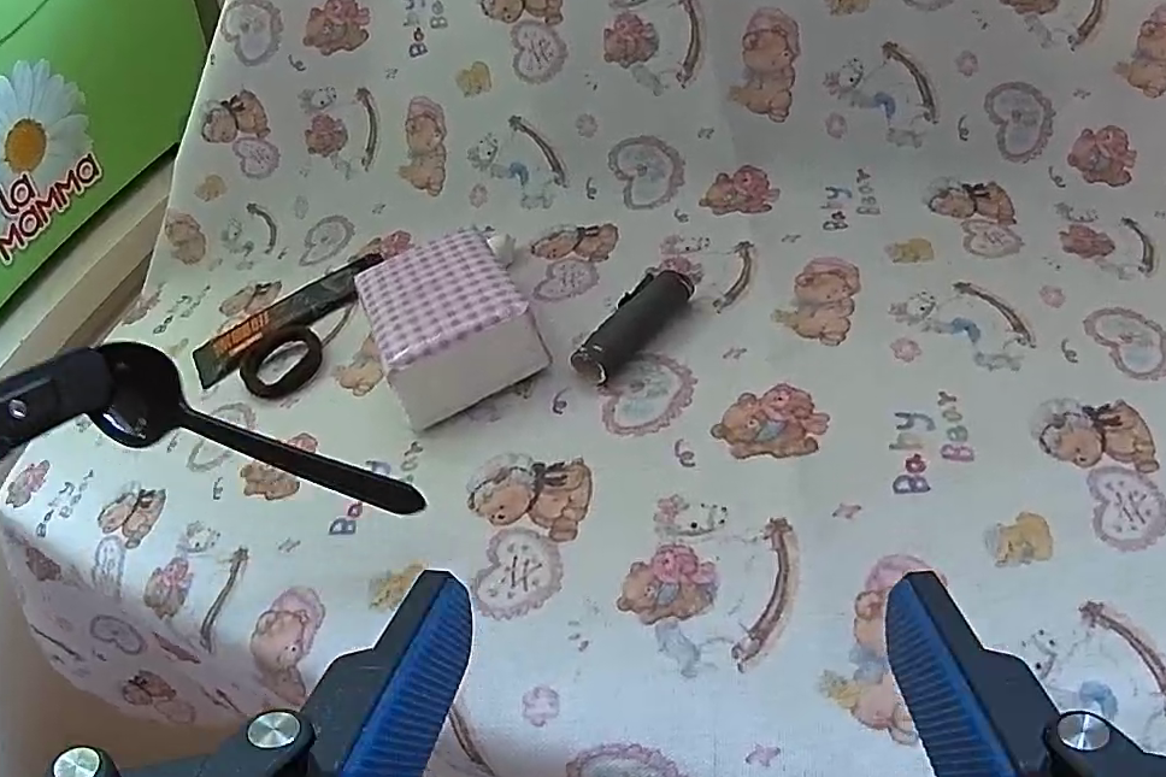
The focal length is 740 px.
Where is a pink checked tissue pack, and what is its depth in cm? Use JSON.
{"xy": [455, 334], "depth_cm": 22.1}
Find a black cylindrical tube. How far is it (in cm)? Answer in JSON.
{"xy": [664, 290], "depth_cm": 24.9}
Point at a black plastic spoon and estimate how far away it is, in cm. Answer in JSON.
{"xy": [148, 399], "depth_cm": 17.3}
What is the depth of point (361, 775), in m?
0.068
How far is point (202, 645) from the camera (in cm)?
18.8
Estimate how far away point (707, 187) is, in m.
0.313
